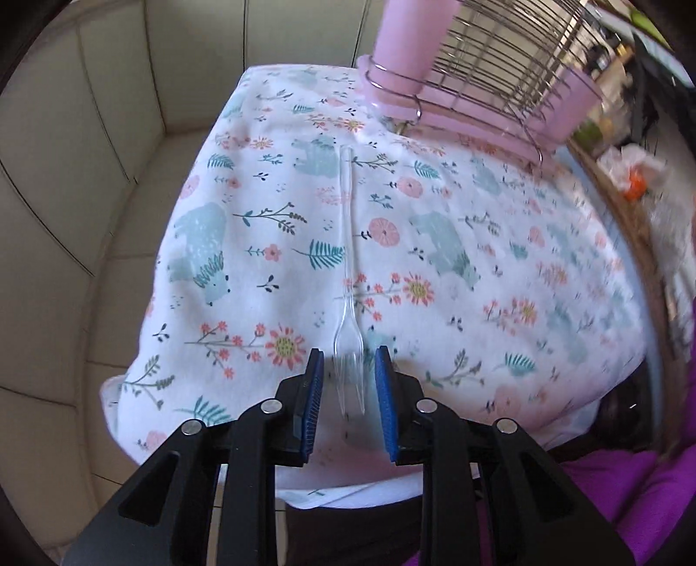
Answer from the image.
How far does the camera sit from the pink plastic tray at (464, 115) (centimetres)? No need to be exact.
Somewhere near 22 centimetres.

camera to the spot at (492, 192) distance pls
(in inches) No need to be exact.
9 inches from the camera.

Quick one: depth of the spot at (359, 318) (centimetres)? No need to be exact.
Its depth is about 14 centimetres.

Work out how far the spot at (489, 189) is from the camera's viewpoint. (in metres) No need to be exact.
Depth: 0.22 metres.

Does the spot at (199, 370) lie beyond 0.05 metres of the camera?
Yes

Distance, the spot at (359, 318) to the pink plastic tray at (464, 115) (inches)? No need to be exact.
Somewhere around 9 inches.

